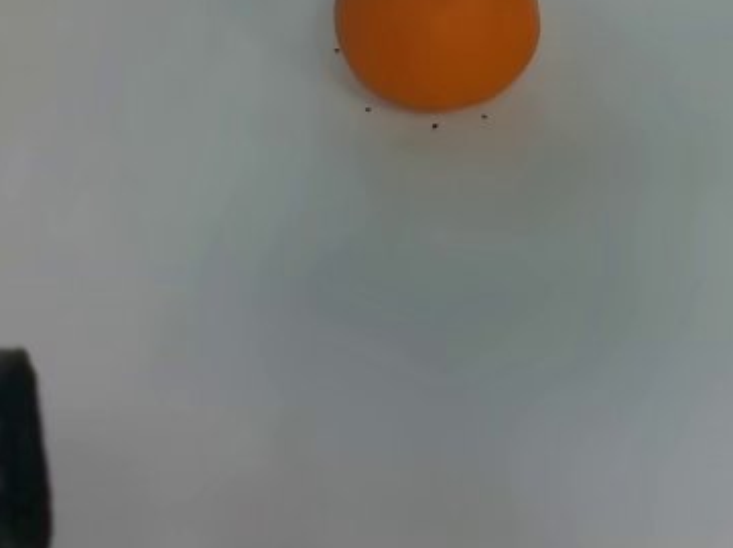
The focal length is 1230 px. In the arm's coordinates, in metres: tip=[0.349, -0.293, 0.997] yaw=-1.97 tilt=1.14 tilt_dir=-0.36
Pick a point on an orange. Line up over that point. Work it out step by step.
Orange: pixel (437, 7)
Where the gripper would land: below the picture
Offset right in the picture ≈ -0.013 m
Offset up in the picture ≈ 0.269 m
Picture right, in the arm's axes = (cos(yaw), sin(yaw)) = (cos(-1.97), sin(-1.97)) = (-0.389, -0.921)
Picture up, in the arm's axes = (-sin(yaw), cos(yaw)) = (0.921, -0.389)
Move = offset right × picture right + offset up × picture up = -0.013 × (-0.389, -0.921) + 0.269 × (0.921, -0.389) = (0.253, -0.093) m
Target = tip + move = (0.349, -0.293) + (0.253, -0.093) = (0.602, -0.386) m
Distance to move = √(0.253² + (-0.093)²) = 0.270 m
Already lined up (within 0.02 m)? 0.270 ≥ 0.02, so no
